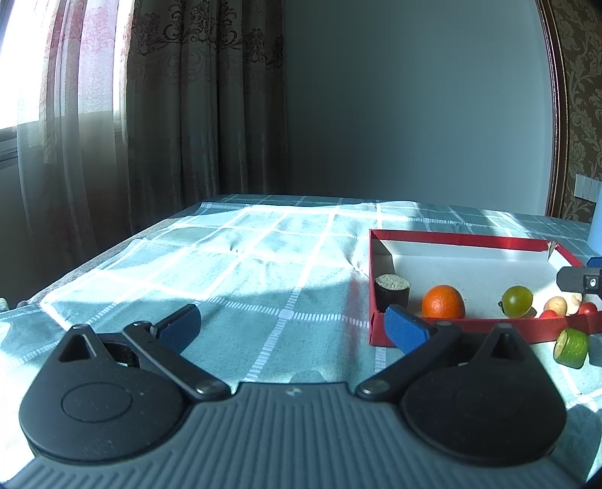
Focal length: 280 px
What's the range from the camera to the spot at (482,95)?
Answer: 84.4 cm.
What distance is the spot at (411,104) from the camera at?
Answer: 101.8 cm.
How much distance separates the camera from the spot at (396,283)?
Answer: 24.2 cm.
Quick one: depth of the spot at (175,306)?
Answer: 26.3 cm.
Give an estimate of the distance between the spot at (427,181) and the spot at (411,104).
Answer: 34.1 cm.
